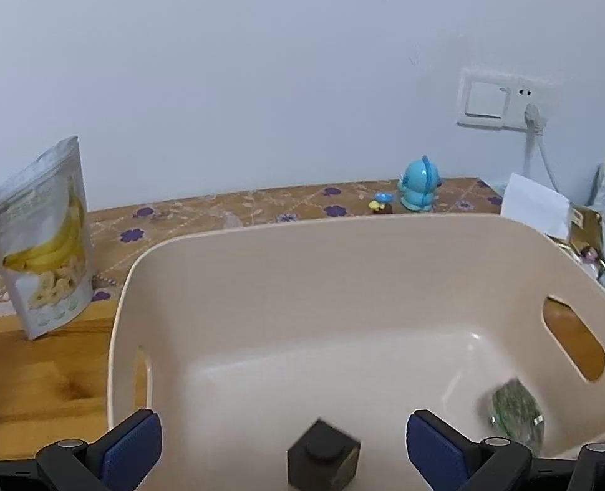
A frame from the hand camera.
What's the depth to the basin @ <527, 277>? 13.2 in
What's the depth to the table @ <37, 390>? 12.6 in
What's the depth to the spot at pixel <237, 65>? 21.1 in
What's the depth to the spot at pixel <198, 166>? 23.2 in
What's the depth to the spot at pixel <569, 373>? 11.3 in
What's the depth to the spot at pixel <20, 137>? 19.5 in
